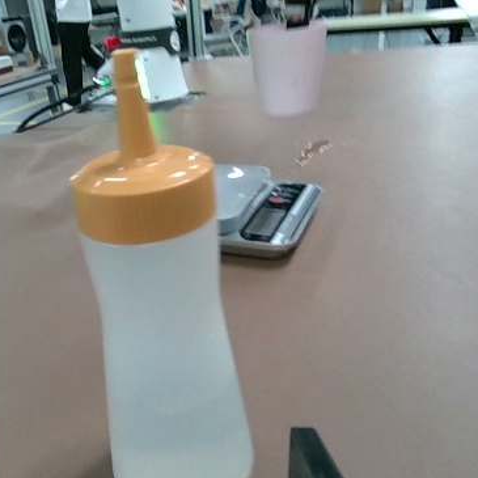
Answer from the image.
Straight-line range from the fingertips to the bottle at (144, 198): 7.7 cm.
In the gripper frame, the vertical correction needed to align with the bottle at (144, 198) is 7.7 cm up.
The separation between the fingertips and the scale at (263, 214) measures 33.5 cm.
